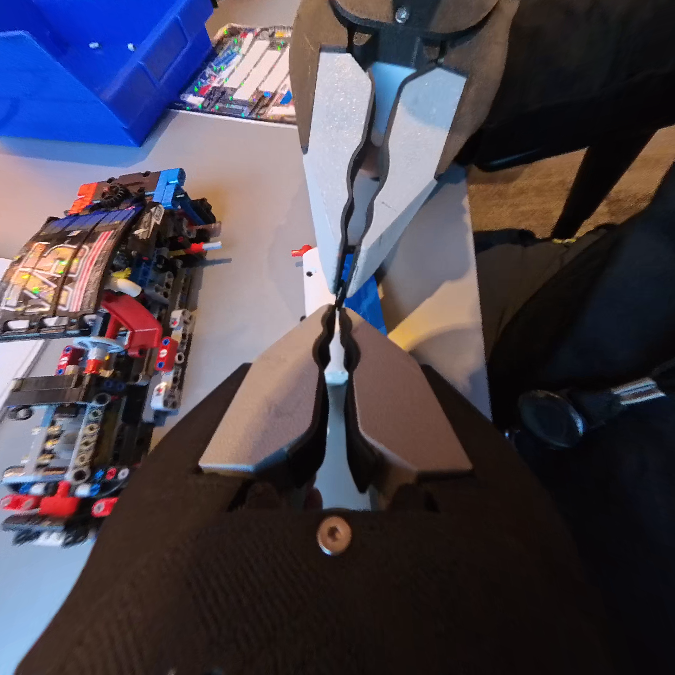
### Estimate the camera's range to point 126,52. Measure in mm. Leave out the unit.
390

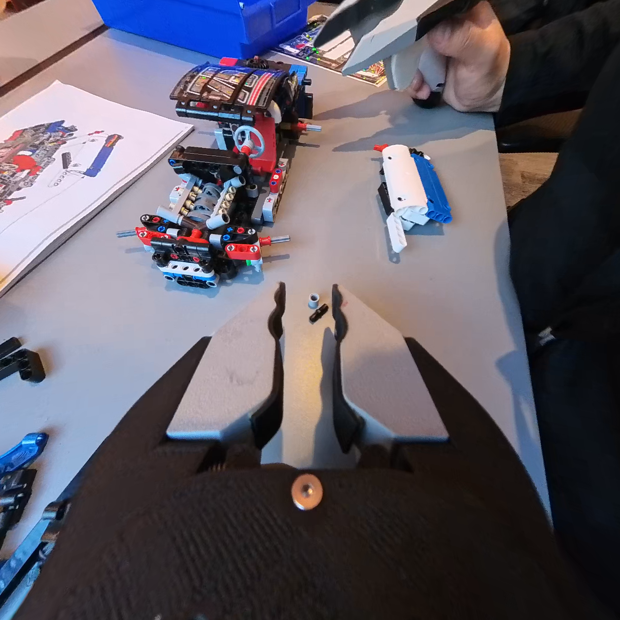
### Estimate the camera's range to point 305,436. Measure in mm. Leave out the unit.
152

